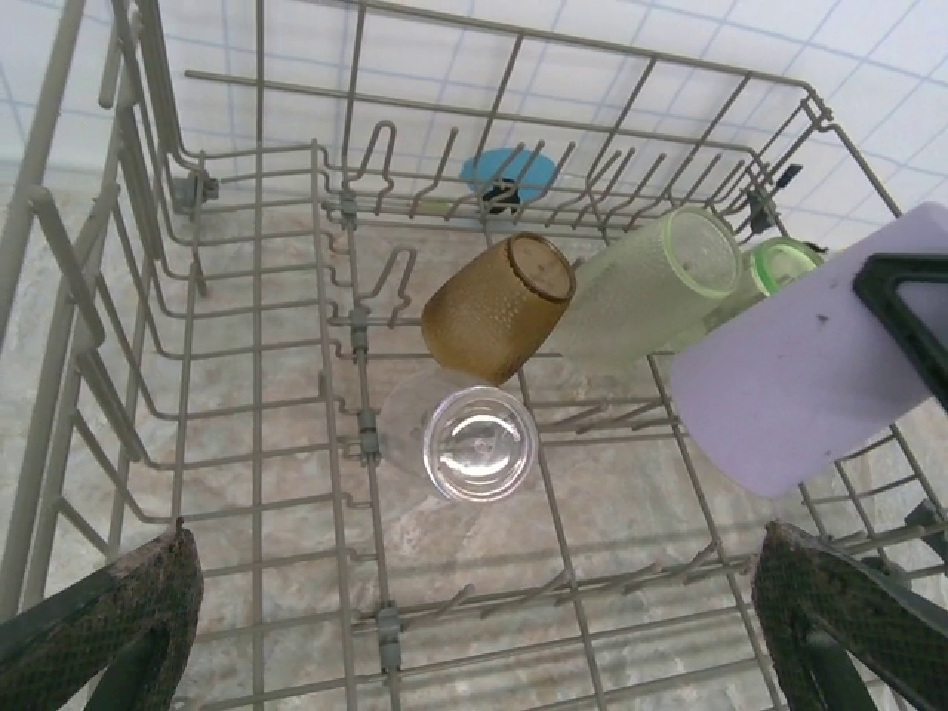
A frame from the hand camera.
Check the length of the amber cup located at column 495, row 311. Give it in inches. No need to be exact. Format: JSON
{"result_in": 4}
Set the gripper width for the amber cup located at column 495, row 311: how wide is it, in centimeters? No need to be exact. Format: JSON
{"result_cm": 6}
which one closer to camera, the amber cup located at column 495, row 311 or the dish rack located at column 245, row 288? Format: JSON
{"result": "amber cup"}
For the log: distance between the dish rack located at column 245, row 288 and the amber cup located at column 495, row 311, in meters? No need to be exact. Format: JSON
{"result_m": 0.20}
